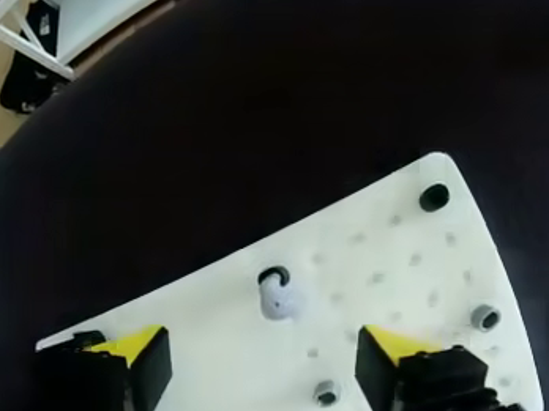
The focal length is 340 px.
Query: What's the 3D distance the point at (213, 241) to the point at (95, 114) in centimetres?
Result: ~13.7 centimeters.
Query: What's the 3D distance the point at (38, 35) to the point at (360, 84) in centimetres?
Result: ~167.8 centimeters.
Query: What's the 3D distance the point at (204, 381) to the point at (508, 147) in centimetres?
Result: ~20.1 centimeters.
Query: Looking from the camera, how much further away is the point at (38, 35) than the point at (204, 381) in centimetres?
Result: ~97.3 centimeters.
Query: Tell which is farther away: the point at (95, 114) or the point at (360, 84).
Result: The point at (95, 114).
